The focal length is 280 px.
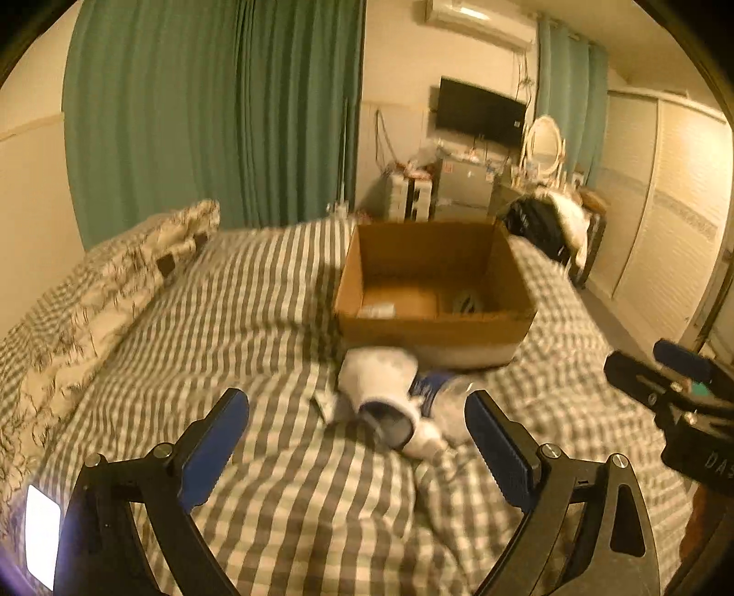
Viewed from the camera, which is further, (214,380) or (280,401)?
(214,380)

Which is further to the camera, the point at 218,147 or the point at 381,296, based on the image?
the point at 218,147

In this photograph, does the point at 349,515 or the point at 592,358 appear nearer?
the point at 349,515

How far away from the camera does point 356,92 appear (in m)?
1.56

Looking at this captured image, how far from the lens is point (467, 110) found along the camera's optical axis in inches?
59.94

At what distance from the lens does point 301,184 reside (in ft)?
6.54

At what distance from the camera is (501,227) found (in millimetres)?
351

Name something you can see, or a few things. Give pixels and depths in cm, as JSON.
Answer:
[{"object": "cardboard box", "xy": [431, 326], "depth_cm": 26.6}, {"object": "checked bed", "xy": [220, 322], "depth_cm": 36.8}]

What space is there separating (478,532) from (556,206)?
127.1 cm

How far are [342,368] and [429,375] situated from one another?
0.09 meters

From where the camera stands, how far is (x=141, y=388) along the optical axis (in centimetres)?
28.1

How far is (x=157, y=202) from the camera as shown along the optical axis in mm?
947

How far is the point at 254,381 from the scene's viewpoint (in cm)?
26.3

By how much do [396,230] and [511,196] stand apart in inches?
70.28

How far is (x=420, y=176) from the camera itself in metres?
1.56

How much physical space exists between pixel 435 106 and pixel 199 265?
1.98 metres

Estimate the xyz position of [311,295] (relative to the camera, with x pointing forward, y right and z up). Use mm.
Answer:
(381, -61, 25)

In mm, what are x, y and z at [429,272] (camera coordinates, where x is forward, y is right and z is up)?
(439, 117, 65)
